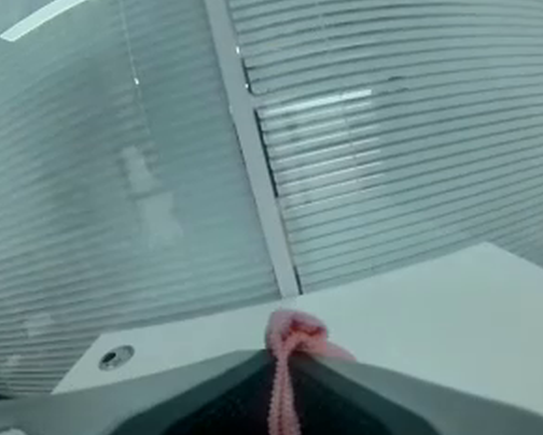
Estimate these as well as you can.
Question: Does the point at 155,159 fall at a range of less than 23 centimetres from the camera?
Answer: nope

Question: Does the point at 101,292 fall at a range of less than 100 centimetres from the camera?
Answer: yep

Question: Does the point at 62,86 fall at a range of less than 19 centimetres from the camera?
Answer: nope

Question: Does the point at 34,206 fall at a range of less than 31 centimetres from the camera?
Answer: nope

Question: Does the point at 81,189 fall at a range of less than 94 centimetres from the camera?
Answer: yep

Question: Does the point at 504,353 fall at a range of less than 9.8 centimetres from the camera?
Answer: nope

